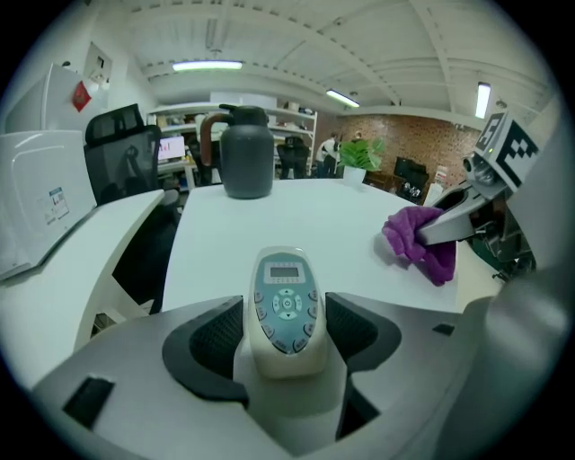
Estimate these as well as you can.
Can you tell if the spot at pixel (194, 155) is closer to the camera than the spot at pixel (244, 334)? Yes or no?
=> No.
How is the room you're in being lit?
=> Brightly, by ceiling strip lights.
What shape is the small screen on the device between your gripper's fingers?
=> Rectangular.
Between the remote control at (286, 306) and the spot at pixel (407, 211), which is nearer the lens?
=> The remote control at (286, 306).
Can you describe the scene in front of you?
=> I'm at a white table in a bright workshop or office, with a pale handheld device that has a blue-green button panel between my gripper's fingers. A dark jug with a brown handle and a potted green plant are further back, and another robotic gripper on the right is holding a purple cloth. Behind the table are office chairs, shelves, a brick wall and a person in the background.
